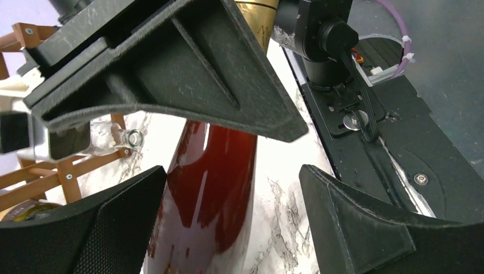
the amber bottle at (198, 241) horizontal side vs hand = left
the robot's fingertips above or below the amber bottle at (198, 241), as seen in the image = above
